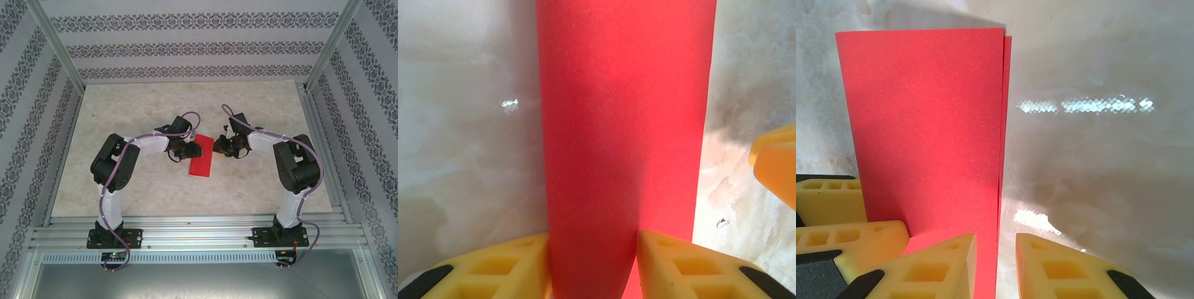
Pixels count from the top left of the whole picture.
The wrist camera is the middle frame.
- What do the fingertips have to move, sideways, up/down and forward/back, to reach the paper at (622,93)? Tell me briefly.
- Should be 0.3 in right, 2.1 in up and 0.3 in forward.
